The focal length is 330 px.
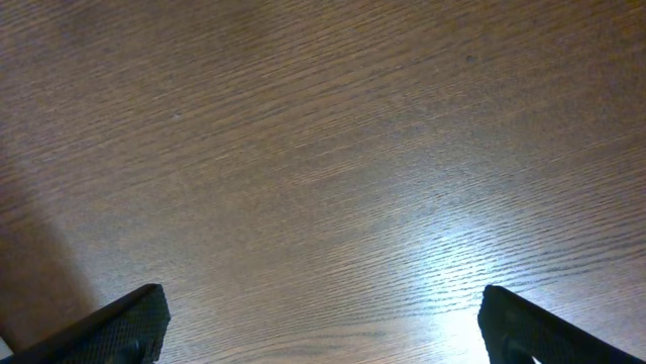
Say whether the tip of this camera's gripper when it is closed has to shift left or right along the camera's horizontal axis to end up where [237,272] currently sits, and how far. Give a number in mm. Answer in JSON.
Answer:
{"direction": "left", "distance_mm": 59}

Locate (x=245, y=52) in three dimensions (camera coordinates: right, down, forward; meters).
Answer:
(-0.044, -0.076, 0.193)

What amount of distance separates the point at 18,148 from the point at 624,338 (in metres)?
0.454

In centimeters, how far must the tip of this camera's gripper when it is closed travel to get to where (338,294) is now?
15.3

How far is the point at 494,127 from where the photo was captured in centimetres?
20.7

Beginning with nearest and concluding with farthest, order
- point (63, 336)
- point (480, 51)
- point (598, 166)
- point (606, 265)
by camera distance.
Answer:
point (63, 336) → point (480, 51) → point (598, 166) → point (606, 265)

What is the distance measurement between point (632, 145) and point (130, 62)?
12.58 inches

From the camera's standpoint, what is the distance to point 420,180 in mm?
216

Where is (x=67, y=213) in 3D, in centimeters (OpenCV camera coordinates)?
(-17.2, 2.2, 22.0)

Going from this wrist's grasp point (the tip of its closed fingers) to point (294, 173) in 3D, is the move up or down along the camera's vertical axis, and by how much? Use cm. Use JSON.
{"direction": "up", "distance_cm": 4.0}

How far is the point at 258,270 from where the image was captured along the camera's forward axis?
0.233 meters

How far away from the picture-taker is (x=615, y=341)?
254 mm

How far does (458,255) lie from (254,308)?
0.153 m

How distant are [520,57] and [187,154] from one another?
0.701 ft

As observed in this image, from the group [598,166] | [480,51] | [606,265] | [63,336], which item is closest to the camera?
[63,336]

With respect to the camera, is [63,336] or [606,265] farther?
[606,265]

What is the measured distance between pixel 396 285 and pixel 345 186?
0.085m

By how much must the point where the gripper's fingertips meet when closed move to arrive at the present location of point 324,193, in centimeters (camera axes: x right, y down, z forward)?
(0.3, -2.6, 12.3)

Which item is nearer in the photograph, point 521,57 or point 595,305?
point 521,57

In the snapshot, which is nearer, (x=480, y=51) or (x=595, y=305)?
(x=480, y=51)

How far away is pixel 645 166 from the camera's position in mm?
215

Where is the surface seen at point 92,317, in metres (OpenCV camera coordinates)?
(-0.050, 0.030, 0.071)

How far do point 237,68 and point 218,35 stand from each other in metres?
0.021

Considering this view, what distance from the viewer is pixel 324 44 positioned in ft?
0.631

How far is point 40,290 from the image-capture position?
236 millimetres

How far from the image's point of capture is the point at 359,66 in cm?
19.6

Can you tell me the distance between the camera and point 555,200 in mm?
221
